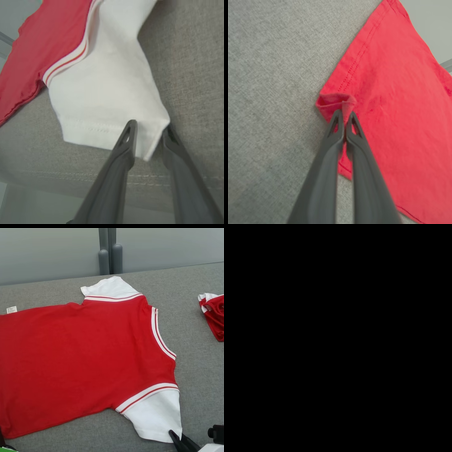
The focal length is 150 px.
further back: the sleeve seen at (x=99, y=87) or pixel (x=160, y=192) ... The sleeve seen at (x=99, y=87)
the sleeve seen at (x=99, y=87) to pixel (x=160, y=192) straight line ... 3.3 in
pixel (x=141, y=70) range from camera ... 3.6 in
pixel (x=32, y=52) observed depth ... 10.7 in
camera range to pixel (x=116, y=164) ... 2.7 in
